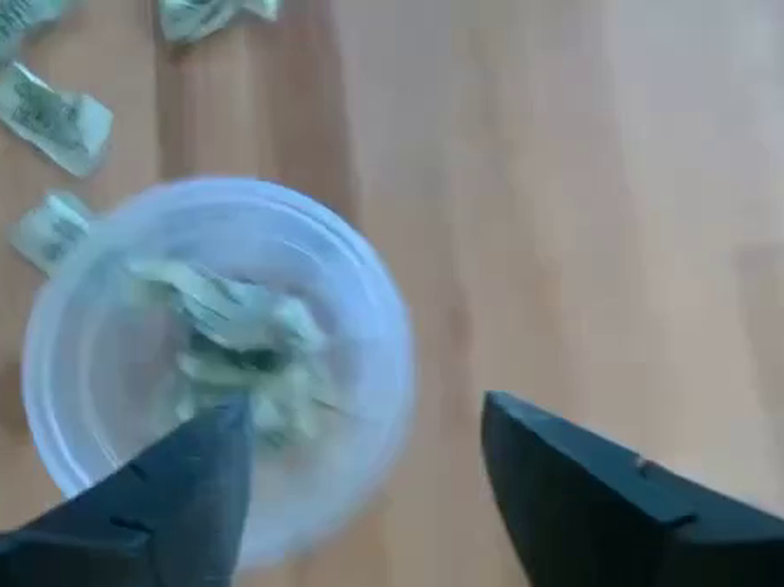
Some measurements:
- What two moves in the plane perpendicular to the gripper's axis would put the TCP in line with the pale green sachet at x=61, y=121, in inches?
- Aligning the claw with the pale green sachet at x=61, y=121 in the gripper's own frame takes 4.9 in left and 1.9 in up.
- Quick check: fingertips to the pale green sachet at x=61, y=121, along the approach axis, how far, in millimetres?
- Around 167 mm forward.
